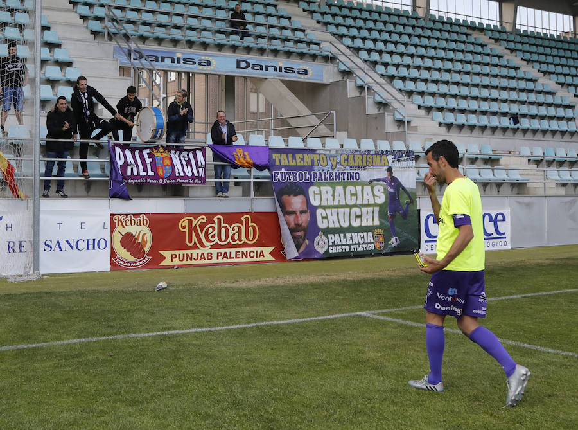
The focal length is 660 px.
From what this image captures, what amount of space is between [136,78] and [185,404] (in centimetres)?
2120

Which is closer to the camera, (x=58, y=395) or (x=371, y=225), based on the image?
(x=58, y=395)

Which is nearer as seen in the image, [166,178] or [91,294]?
[91,294]

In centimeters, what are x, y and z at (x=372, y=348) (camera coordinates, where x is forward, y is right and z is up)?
(611, 78, -124)

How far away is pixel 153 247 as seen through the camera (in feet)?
40.8

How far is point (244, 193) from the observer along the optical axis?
48.8 ft

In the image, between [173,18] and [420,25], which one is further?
[420,25]

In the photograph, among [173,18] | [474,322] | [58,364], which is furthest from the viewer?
[173,18]

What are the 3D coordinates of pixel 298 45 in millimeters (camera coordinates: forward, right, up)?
(22516, 341, 5800)

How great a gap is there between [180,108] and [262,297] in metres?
6.07

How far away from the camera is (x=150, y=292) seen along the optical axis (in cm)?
951

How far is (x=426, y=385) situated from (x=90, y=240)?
27.8ft

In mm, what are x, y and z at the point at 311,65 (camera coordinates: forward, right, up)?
(22734, 765, 5168)

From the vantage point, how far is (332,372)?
5293 millimetres

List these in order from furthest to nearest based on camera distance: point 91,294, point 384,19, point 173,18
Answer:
point 384,19 → point 173,18 → point 91,294

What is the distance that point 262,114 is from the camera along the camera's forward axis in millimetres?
33531

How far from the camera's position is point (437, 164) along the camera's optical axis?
464cm

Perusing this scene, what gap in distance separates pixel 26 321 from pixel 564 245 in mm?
14844

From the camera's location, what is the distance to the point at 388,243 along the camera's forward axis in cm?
1498

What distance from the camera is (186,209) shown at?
42.2 ft

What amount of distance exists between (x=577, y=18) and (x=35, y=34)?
3357 cm

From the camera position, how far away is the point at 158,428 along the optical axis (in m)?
3.99

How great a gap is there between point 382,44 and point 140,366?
21.5 metres
